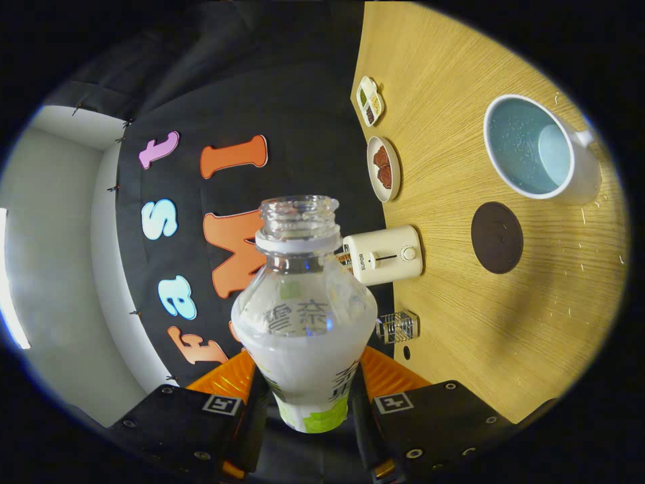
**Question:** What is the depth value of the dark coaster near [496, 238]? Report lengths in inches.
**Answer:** 8.8 in.

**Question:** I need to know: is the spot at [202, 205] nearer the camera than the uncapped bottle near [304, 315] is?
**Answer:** No.

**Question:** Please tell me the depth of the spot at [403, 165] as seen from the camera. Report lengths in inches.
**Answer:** 17.3 in.

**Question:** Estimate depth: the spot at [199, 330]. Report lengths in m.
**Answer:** 0.782 m.

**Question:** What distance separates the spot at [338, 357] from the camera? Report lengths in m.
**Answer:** 0.074 m.

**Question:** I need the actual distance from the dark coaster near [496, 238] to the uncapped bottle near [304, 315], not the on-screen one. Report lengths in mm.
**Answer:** 282 mm.

